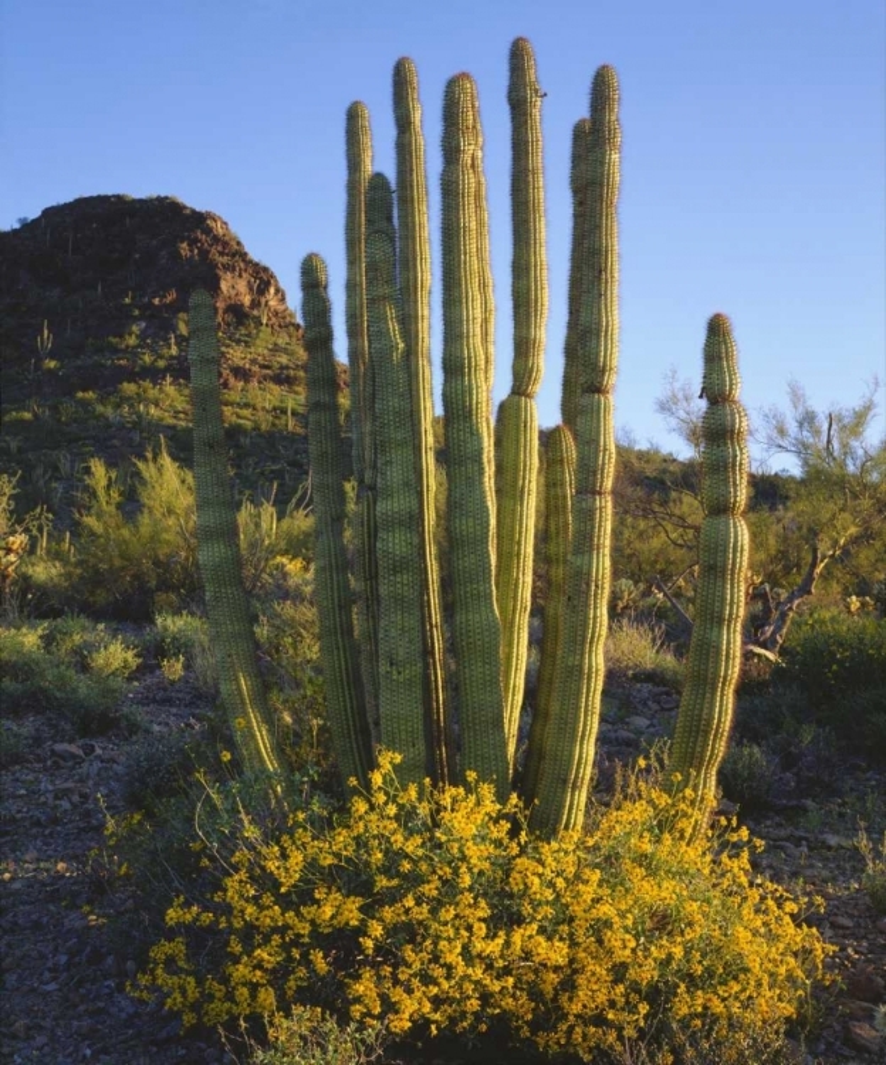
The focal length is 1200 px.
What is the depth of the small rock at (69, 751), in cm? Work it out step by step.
Endpoints: (50, 751), (84, 752)
True size: about 24.8 cm
Size in pixels = sqrt((84 - 50)^2 + (752 - 751)^2) = 34 px
Distance from the camera = focal length * true size / size in pixels = 1200 * 24.8 / 34 = 875.3 cm
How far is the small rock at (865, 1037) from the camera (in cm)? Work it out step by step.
Endpoints: (846, 1038), (885, 1038)
True size: about 16.5 cm
Size in pixels = 885 - 846 = 39 px
Distance from the camera = focal length * true size / size in pixels = 1200 * 16.5 / 39 = 507.7 cm
